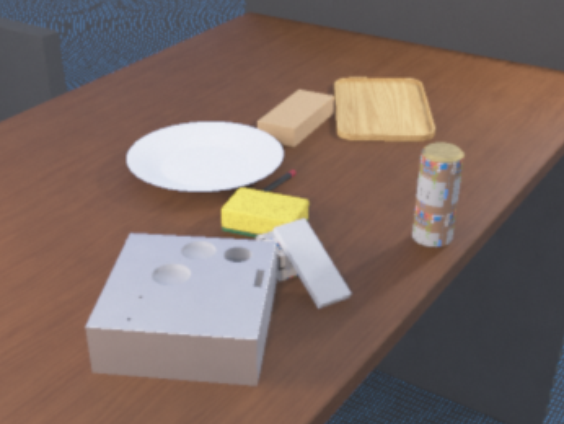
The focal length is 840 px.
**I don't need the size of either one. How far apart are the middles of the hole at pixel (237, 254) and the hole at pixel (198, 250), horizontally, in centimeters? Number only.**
4.9

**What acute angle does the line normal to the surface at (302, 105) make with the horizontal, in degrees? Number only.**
90

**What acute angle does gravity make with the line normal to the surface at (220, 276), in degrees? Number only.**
0

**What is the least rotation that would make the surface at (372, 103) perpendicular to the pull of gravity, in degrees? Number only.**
0

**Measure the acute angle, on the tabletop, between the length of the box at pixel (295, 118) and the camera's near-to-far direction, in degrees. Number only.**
27

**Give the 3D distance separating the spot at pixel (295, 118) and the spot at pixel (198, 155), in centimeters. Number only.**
18.3

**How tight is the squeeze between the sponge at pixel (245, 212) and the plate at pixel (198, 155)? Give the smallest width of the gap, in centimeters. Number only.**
2.5

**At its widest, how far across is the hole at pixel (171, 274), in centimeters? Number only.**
4.6

